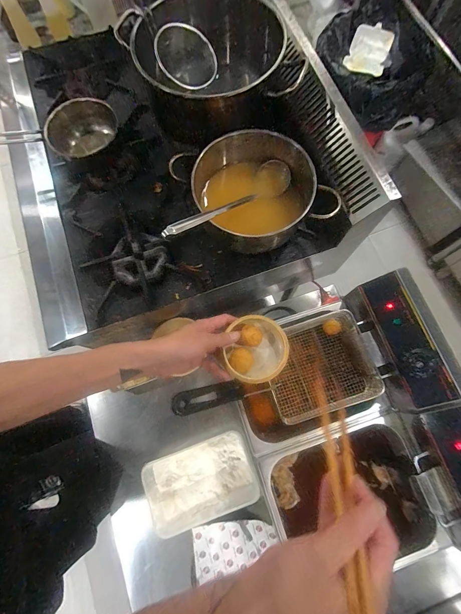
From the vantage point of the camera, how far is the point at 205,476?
72.8 centimetres

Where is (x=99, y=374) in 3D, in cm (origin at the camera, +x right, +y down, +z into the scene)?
(-16.9, 8.8, 37.6)

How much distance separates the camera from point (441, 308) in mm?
1491

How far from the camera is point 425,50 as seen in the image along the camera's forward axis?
120.0 cm

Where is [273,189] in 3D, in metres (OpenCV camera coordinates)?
(0.100, -0.272, 0.669)

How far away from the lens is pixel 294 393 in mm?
647

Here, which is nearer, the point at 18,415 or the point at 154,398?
the point at 18,415

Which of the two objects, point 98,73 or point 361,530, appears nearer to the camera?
point 361,530

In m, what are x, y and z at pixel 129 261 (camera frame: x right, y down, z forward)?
(-0.242, -0.109, 0.691)

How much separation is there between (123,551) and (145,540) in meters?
0.082

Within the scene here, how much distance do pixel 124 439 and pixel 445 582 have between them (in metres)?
0.834

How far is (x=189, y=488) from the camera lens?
0.720m

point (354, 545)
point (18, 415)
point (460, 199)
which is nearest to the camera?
point (354, 545)

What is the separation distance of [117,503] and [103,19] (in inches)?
60.98

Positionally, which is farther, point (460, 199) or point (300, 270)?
point (460, 199)

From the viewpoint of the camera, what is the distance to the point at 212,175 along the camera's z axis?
2.198ft

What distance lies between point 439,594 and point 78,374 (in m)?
0.922

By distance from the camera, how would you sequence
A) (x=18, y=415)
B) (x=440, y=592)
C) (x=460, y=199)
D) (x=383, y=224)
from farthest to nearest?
(x=383, y=224) → (x=460, y=199) → (x=440, y=592) → (x=18, y=415)

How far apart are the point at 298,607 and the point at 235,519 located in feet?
1.668

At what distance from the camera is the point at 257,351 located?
1.581 feet

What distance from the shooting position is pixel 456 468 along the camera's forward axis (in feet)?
1.707

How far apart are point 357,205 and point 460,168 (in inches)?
44.63

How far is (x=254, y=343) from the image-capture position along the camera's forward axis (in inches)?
18.08
